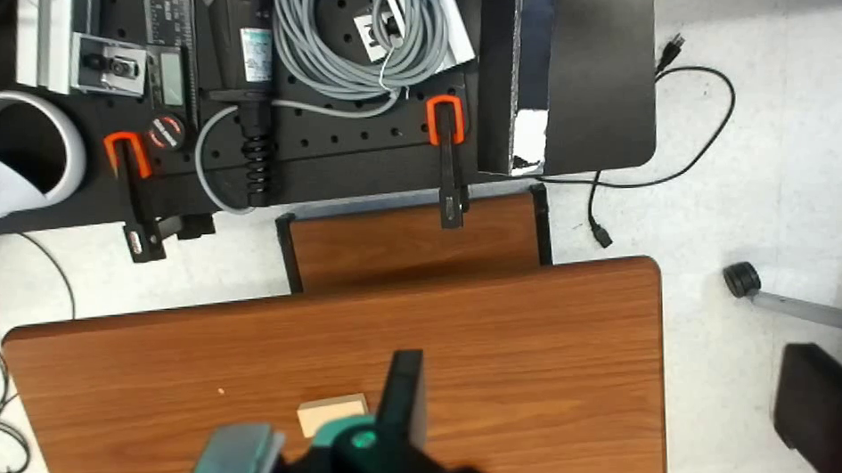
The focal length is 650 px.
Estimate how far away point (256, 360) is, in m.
0.596
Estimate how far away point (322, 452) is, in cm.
11.4
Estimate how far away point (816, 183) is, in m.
1.285
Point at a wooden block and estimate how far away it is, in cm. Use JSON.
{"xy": [318, 411], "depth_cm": 60.0}
